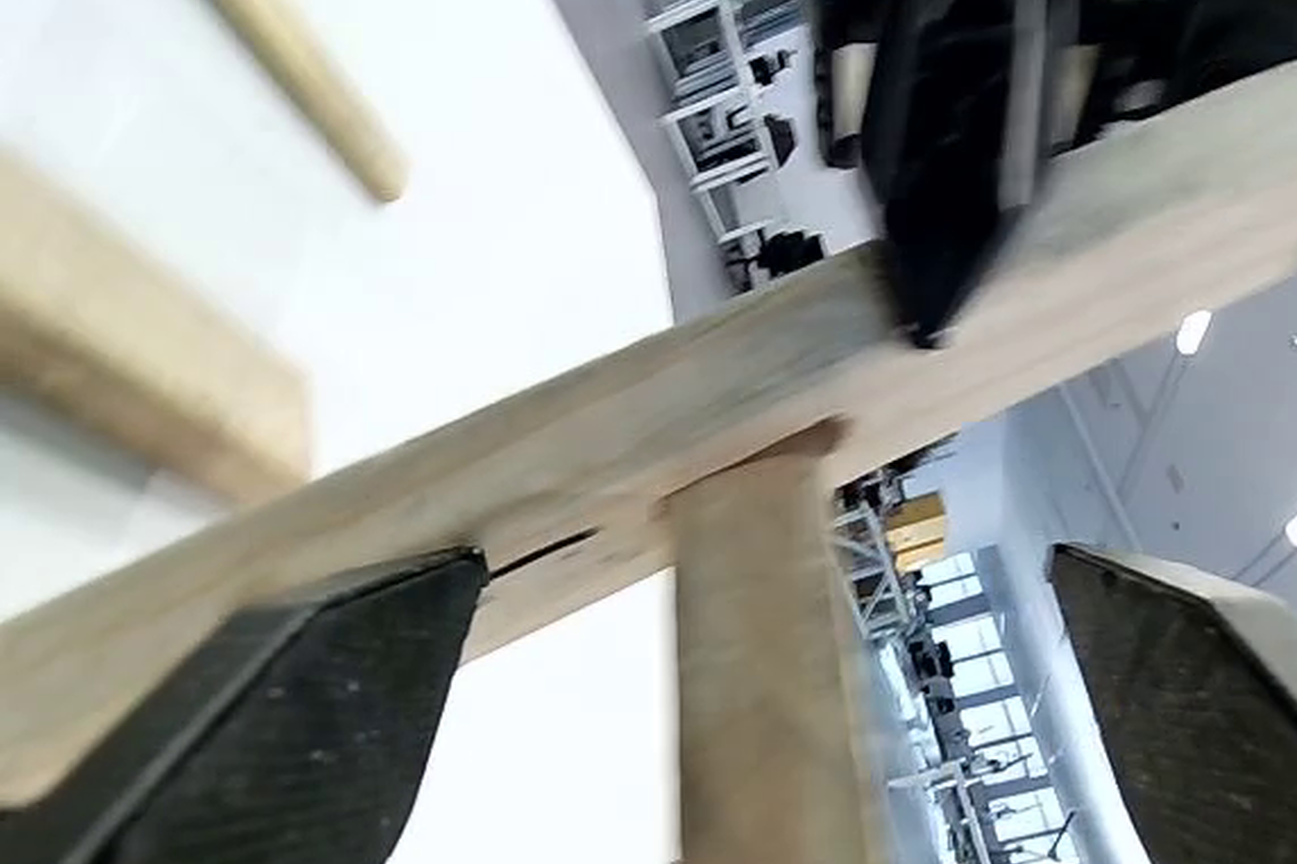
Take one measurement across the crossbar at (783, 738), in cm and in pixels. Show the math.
Real span ≈ 2.6 cm
Opposite edges: (680, 748), (865, 731)
Apparent span = √((865 − 680)² + (748 − 731)²) = 186 px
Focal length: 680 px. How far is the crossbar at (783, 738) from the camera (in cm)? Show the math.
Distance = focal length × real span ÷ apparent span = 680 × 2.6 ÷ 186 = 9.5 cm
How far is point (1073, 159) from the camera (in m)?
0.103
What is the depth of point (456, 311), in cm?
31.8
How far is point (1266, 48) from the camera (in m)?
0.111
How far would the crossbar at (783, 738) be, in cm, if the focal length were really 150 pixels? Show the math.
Distance = focal length × real span ÷ apparent span = 150 × 2.6 ÷ 186 = 2.1 cm
